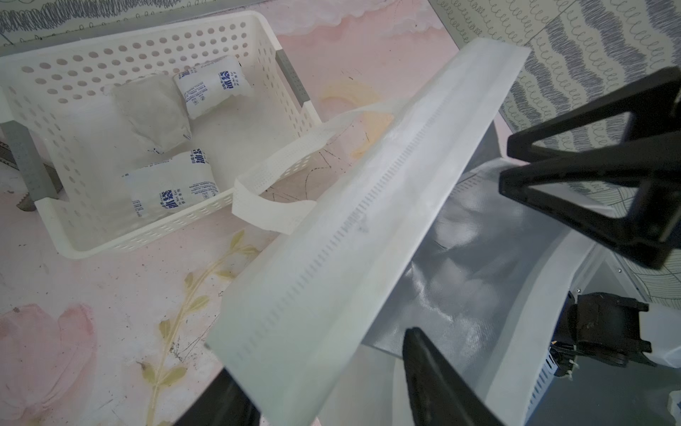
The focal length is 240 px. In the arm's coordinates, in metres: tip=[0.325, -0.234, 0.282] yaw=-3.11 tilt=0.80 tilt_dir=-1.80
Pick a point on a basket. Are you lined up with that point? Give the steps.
Basket: at (57, 80)
Where the gripper would land if lowered straight down: (336, 342)
Error right in the picture ≈ -0.282 m
Error up in the picture ≈ 0.235 m
Picture right, in the arm's axes = (cos(yaw), sin(yaw)) = (cos(-3.11), sin(-3.11)) = (-1.000, -0.032)
Picture up, in the arm's axes = (-sin(yaw), cos(yaw)) = (0.032, -1.000)
Move = error right * picture right + error up * picture up = -0.282 * (-1.000, -0.032) + 0.235 * (0.032, -1.000) = (0.290, -0.226) m
New position = tip + move = (0.325, -0.234) + (0.290, -0.226) = (0.615, -0.460) m
Distance to move = sqrt(0.290^2 + (-0.226)^2) = 0.368 m
Lined up (within 0.02 m)? 0.368 >= 0.02, so no
